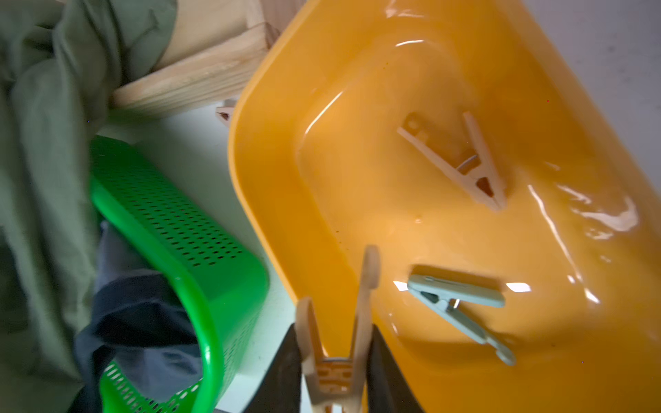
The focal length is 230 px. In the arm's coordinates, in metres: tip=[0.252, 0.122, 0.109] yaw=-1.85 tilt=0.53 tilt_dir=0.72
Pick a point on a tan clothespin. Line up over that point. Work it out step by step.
Tan clothespin: at (334, 376)
Going straight down, the gripper lands at: (334, 337)
Gap right in the image ≈ 0.008 m
Gap up in the image ≈ 0.001 m
Image right, in the arm's axes = (cos(yaw), sin(yaw)) = (cos(-1.85), sin(-1.85)) = (-0.276, -0.961)
Image up, in the arm's axes = (-sin(yaw), cos(yaw)) = (0.961, -0.276)
Move = gap right · image right + gap up · image up = 0.008 · (-0.276, -0.961) + 0.001 · (0.961, -0.276) = (-0.001, -0.008) m
Goal = tip + move = (0.252, 0.122) + (-0.001, -0.008) = (0.251, 0.114) m
Distance to move = √((-0.001)² + (-0.008)²) = 0.008 m
Lined up before moving (within 0.02 m)? 0.008 < 0.02, so yes
